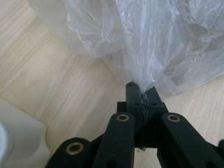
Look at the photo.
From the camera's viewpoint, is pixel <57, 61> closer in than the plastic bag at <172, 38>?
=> nope
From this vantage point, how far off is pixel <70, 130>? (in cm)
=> 13.6 centimetres
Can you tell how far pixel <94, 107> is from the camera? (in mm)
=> 140 millimetres
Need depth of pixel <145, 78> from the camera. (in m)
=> 0.095 metres
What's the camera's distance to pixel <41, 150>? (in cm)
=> 11.4 centimetres
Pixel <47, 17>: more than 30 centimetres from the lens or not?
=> nope
